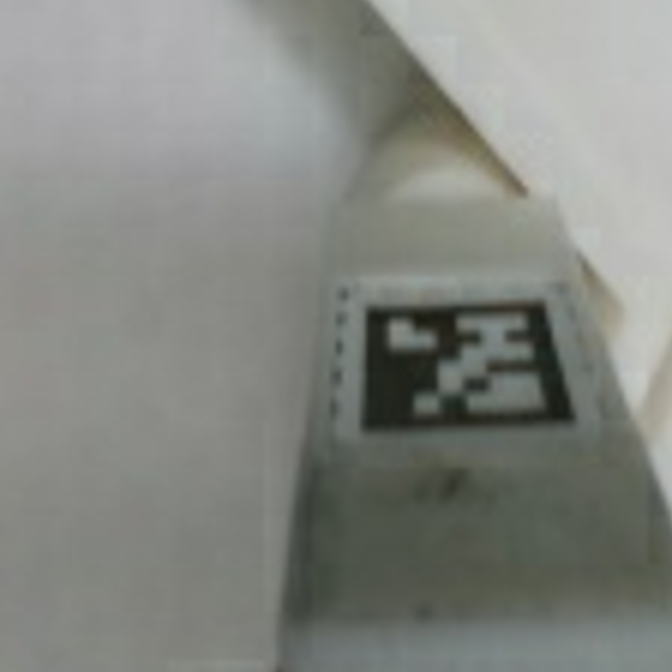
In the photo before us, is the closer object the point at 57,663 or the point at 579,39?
the point at 579,39

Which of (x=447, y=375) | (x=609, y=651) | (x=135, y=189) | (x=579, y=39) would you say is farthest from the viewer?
(x=135, y=189)

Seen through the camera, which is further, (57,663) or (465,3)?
(57,663)

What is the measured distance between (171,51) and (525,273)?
0.250ft

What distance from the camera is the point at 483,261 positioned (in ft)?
0.337

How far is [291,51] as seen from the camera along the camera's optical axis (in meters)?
0.153

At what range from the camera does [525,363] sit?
0.285 feet

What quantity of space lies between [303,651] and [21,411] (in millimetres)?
115

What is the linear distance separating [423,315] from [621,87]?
0.140 feet

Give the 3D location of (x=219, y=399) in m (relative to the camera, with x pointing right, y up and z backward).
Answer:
(-0.020, -0.006, -0.165)

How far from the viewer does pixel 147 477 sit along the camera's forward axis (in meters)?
0.169

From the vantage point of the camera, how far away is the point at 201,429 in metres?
0.167

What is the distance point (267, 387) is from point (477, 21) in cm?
5.9

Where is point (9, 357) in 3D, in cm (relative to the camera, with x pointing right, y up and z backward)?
(-5.5, -0.2, -16.8)

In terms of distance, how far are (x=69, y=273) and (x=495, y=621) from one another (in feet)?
0.375

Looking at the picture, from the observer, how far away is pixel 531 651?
0.214 feet

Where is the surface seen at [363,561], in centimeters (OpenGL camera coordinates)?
(0.2, -0.9, -7.0)

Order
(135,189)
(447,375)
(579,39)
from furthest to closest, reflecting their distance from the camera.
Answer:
(135,189), (579,39), (447,375)

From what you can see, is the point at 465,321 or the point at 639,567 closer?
the point at 639,567

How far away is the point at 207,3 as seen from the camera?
0.501ft

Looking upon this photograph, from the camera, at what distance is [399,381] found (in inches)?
3.41

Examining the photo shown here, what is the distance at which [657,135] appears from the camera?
0.122m

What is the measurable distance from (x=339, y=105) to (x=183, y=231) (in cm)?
2.9
